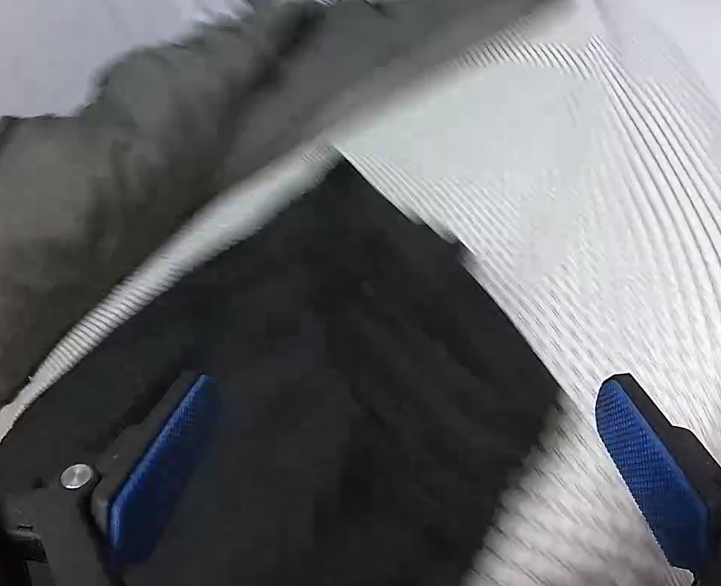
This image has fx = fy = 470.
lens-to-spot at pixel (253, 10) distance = 64.1 cm
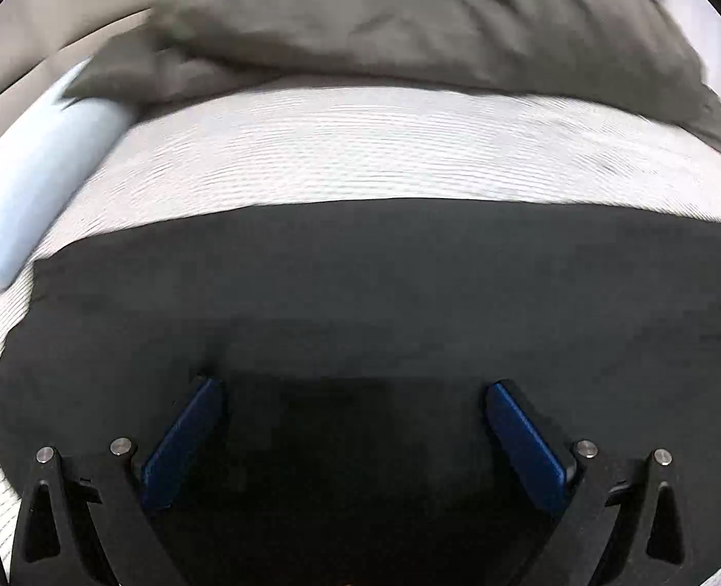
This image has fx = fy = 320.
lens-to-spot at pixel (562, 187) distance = 18.5 cm
